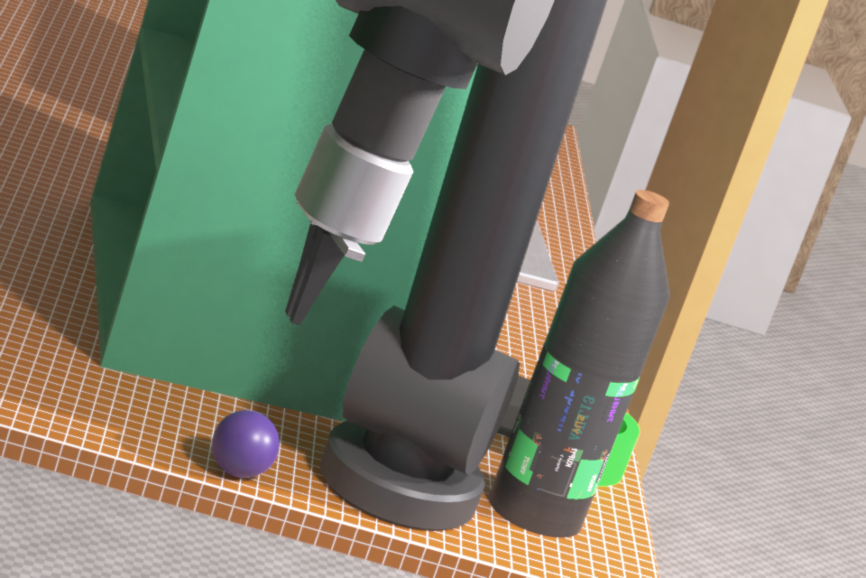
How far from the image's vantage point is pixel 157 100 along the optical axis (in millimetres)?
2336

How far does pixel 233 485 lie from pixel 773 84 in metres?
1.734

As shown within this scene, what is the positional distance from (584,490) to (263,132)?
0.418 metres

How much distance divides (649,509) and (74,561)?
1.203m

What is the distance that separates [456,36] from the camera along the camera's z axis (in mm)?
1567

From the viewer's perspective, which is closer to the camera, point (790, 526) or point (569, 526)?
point (569, 526)

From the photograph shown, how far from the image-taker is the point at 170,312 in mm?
2243

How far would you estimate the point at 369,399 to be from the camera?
2.144 metres

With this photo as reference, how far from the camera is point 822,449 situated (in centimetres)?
498.3

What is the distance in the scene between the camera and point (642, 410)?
3852mm

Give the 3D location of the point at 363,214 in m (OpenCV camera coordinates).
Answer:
(-0.044, -0.047, 1.607)

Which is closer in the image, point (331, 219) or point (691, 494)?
point (331, 219)

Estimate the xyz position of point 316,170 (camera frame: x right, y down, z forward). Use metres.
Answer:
(-0.075, -0.076, 1.622)

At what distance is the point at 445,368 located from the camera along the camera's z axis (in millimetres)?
2123

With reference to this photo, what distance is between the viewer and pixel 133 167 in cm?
258.6

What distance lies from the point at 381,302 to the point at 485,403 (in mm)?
195

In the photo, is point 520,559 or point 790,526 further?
point 790,526
